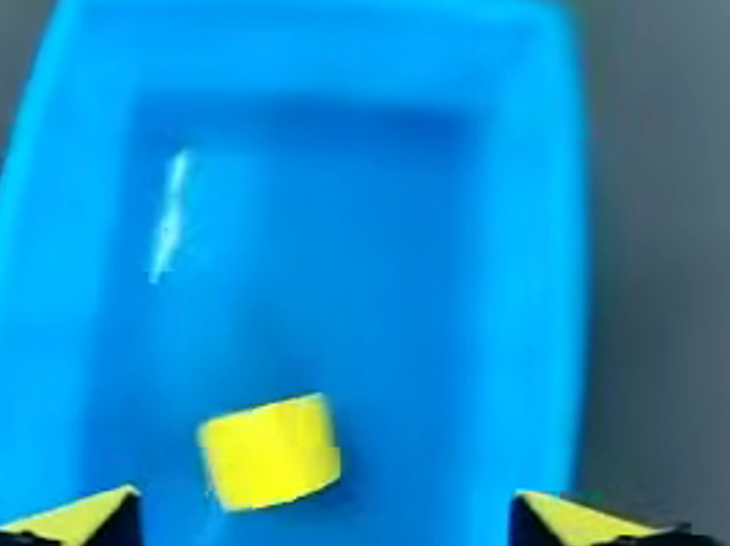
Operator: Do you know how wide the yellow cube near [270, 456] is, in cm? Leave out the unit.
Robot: 3.9
